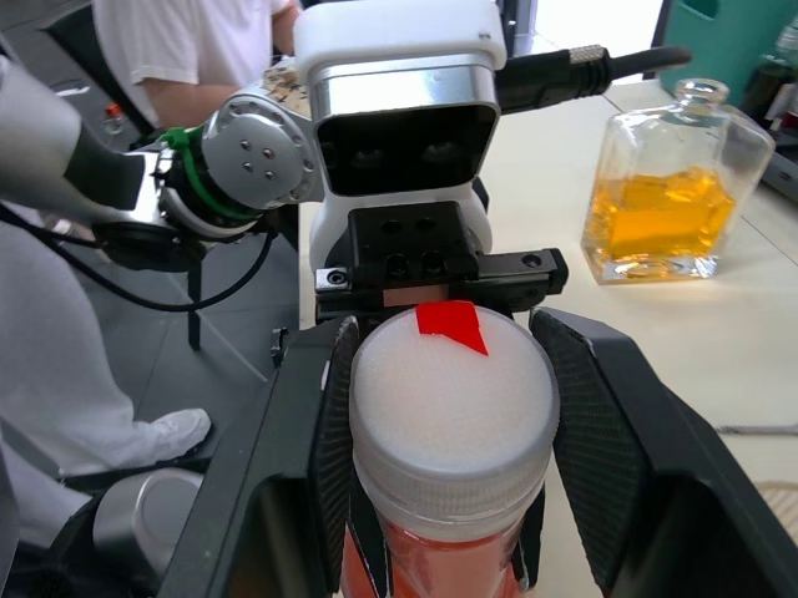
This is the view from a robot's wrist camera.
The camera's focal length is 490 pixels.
Edge to edge, how wide is the cap? Round it. Write numbers in words.

three centimetres

dist the cap to the person? Round it. Write numbers in words.

ninety-four centimetres

Of the person and the cap, which one is farther from the camera?

the person

